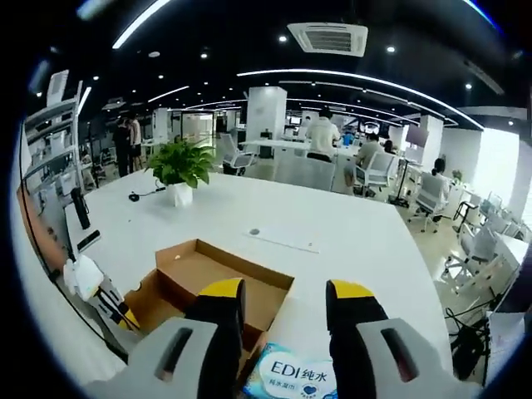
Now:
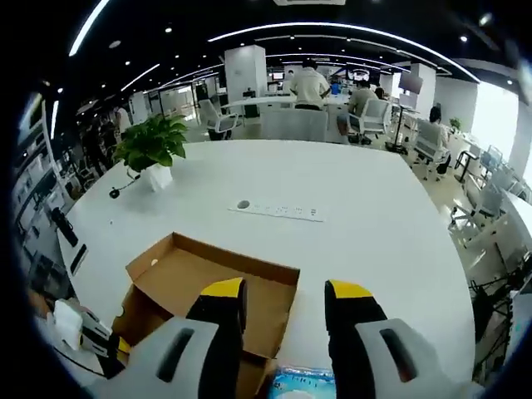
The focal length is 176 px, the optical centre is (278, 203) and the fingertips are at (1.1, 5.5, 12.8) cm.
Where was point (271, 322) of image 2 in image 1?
[267, 306]
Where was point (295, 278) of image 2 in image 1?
[289, 283]
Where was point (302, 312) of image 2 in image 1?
[293, 314]
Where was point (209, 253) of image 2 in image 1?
[225, 258]
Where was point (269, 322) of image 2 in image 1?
[266, 306]
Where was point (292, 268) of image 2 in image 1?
[287, 276]
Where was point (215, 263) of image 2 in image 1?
[229, 267]
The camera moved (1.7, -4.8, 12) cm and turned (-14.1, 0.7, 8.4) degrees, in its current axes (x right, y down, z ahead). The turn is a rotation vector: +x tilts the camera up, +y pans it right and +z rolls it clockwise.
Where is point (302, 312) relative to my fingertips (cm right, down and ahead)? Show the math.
In image 1: (293, 314)
Lens distortion: large, but it has little effect on this depth
Corrected for the turn = (293, 314) rotated by (14.1, -0.7, -8.4) degrees = (301, 258)
Parallax in y = 258 - 312 = -54 px
Pixels from centre = 258 - 203 = 55 px
Depth = (focal length * move down - pixels from centre * move ahead) / parallax = (176 * (-4.8) - 55 * 12) / (-54) = (-844.8 - 660) / (-54) = -1504.8 / (-54) = 27.9 cm
Right of the camera ~ 4.5 cm
Down from the camera ~ 20.4 cm
Offset = (right, down, depth) - fingertips = (4.5, 20.4, 27.9) - (1.1, 5.5, 12.8) = (3.4, 14.9, 15.1) cm
Between the fingers? no
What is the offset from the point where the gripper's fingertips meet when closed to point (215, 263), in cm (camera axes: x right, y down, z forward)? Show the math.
In image 1: (229, 267)
Lens distortion: small
Corrected for the turn = (229, 267) rotated by (14.1, -0.7, -8.4) degrees = (236, 228)
Parallax in y = 228 - 263 = -35 px
Pixels from centre = 228 - 203 = 25 px
Depth = (focal length * move down - pixels from centre * move ahead) / parallax = (176 * (-4.8) - 25 * 12) / (-35) = (-844.8 - 300) / (-35) = -1144.8 / (-35) = 32.7 cm
Right of the camera ~ -12.7 cm
Down from the camera ~ 12.1 cm
Offset = (right, down, depth) - fingertips = (-12.7, 12.1, 32.7) - (1.1, 5.5, 12.8) = (-13.8, 6.6, 19.9) cm
Between the fingers? no
